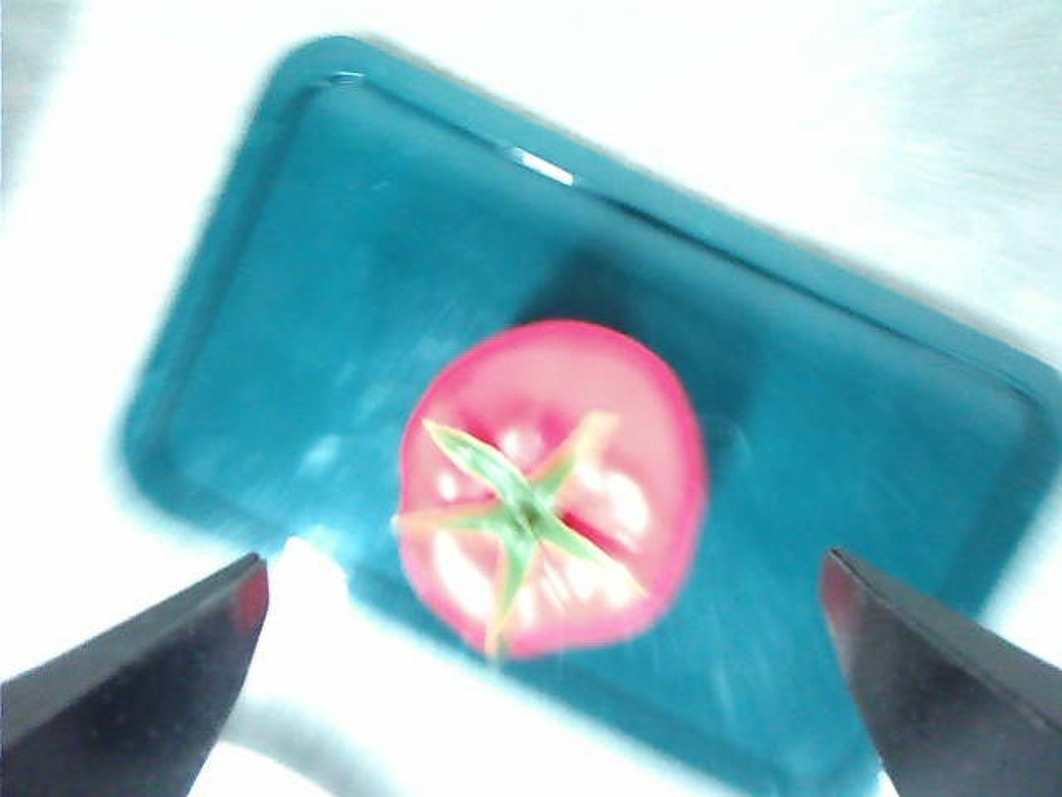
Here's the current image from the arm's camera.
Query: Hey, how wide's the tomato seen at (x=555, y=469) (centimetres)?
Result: roughly 7.8 cm
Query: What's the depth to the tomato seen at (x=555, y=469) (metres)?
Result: About 0.169 m from the camera.
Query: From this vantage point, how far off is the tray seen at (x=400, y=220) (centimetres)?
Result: Somewhere near 23.4 cm.
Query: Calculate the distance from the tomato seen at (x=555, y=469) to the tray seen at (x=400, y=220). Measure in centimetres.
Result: The distance is about 10.8 cm.
